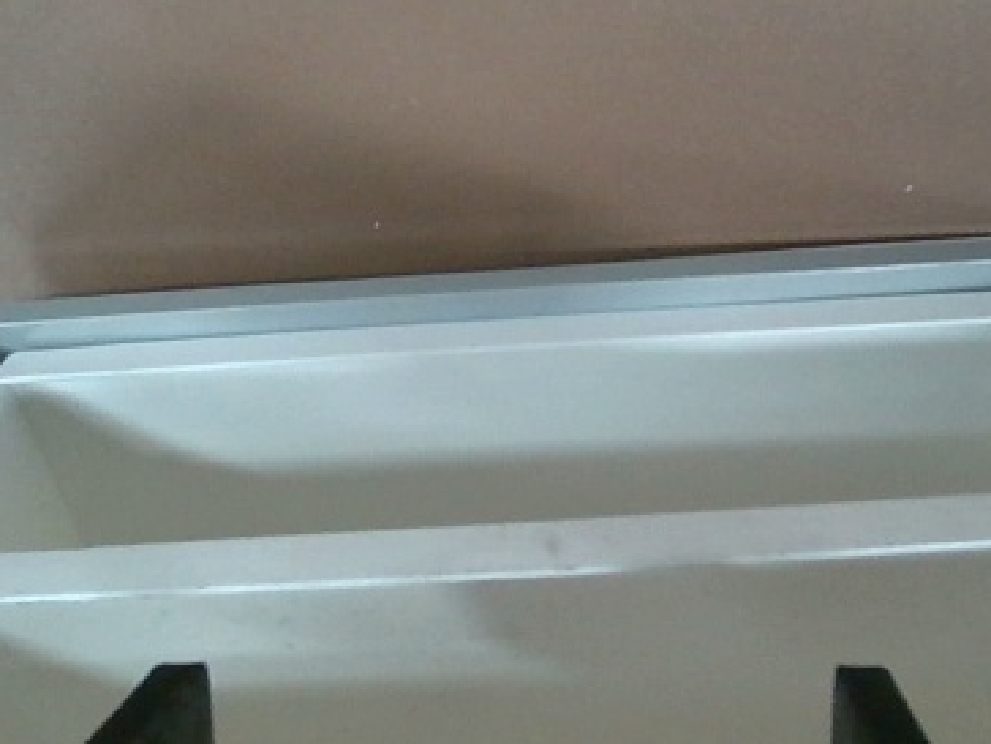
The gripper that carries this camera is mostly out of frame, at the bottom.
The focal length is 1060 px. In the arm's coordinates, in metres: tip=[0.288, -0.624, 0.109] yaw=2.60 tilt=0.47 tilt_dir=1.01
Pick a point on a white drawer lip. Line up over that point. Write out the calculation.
White drawer lip: pixel (524, 560)
Spot straight below the gripper: (529, 613)
Error right in the picture ≈ 0.000 m
Error up in the picture ≈ 0.009 m
Picture right, in the arm's axes = (cos(yaw), sin(yaw)) = (cos(2.60), sin(2.60)) = (-0.857, 0.516)
Picture up, in the arm's axes = (-sin(yaw), cos(yaw)) = (-0.516, -0.857)
Move = error right × picture right + error up × picture up = 0.000 × (-0.857, 0.516) + 0.009 × (-0.516, -0.857) = (-0.005, -0.008) m
Target = tip + move = (0.288, -0.624) + (-0.005, -0.008) = (0.283, -0.632) m
Length of the move = √((-0.005)² + (-0.008)²) = 0.009 m
Lined up before the move (within 0.02 m)? 0.009 < 0.02, so yes
